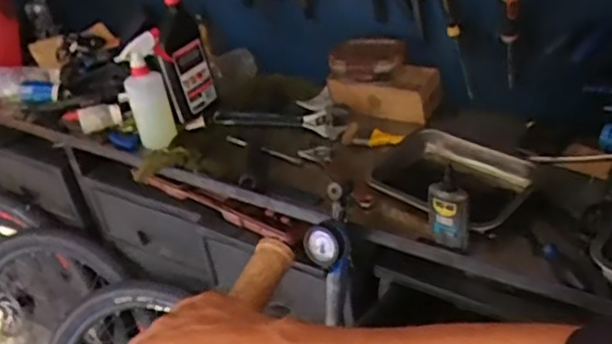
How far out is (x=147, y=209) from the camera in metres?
1.361

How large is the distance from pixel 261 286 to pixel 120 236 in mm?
1011

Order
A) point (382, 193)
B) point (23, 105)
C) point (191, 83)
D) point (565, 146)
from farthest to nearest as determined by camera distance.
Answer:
1. point (23, 105)
2. point (191, 83)
3. point (565, 146)
4. point (382, 193)

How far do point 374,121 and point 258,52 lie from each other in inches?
15.23

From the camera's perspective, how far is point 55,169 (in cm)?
150.1

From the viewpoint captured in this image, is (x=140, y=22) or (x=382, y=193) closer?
(x=382, y=193)

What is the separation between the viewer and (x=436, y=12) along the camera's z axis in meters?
1.129

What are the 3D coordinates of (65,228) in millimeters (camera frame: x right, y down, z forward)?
(-596, 139, 1604)

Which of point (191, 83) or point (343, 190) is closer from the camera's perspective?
point (343, 190)

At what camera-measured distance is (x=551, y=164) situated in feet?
3.332

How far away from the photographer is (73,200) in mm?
1517

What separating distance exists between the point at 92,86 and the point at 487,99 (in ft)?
2.907

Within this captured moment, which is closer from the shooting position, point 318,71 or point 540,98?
point 540,98

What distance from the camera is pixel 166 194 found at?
130.3 cm

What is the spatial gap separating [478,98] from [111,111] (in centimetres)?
75.8

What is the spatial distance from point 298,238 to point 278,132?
252 mm

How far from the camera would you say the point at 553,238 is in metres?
0.876

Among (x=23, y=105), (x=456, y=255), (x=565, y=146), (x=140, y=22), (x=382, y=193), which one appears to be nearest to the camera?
(x=456, y=255)

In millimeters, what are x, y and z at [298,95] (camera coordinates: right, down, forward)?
(-16, -166, 1359)

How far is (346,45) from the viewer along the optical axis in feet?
4.001

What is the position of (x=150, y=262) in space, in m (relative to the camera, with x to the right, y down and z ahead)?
(-0.354, 0.207, 1.458)

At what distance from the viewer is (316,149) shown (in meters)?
1.164

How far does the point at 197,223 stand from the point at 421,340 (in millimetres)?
849
